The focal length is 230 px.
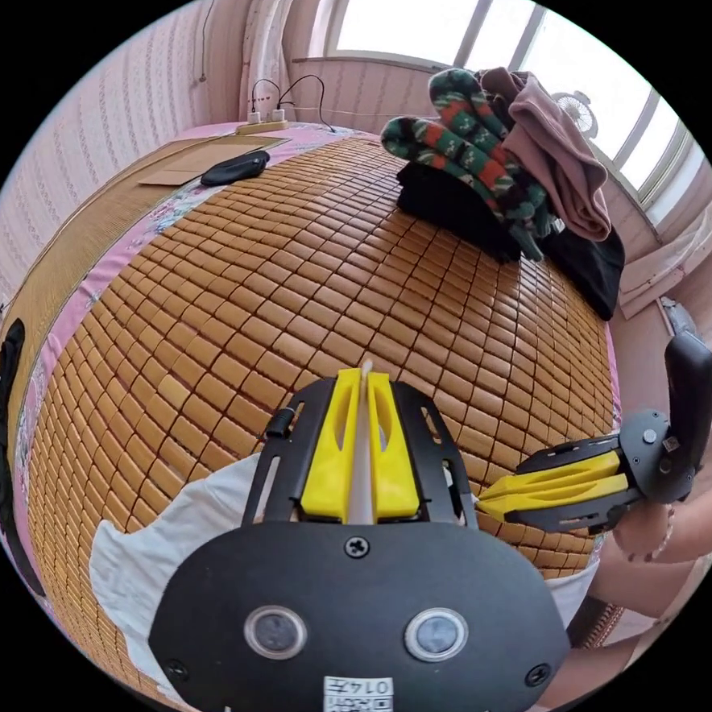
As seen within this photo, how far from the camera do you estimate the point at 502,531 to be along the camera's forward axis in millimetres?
161

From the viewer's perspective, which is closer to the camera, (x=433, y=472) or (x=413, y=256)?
(x=433, y=472)

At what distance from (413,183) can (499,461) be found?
422 mm

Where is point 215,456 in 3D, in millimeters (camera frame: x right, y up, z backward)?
(-128, -88, -170)

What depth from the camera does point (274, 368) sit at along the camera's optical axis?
21.4cm

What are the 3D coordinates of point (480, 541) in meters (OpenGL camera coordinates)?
(0.032, -0.047, -0.041)

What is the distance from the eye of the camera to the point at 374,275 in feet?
0.93

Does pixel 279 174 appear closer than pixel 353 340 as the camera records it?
No

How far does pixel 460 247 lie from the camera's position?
0.34 metres

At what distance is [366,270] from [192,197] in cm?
43.4

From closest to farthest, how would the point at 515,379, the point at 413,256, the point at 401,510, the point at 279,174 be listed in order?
the point at 401,510 → the point at 515,379 → the point at 413,256 → the point at 279,174

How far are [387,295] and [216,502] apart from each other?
282 mm

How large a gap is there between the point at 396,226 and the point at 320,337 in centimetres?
24.4

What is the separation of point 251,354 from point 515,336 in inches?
13.26

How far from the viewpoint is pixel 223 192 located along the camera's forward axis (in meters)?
0.35

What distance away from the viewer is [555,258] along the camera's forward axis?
0.40m

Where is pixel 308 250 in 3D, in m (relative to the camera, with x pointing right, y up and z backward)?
(-0.065, 0.144, -0.290)

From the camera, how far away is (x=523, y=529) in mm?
163

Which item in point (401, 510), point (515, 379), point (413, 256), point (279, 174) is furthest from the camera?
point (279, 174)

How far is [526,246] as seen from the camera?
0.31 metres

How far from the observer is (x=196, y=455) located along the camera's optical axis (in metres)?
0.17

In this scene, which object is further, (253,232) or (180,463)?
(253,232)

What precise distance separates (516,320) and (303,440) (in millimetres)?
345
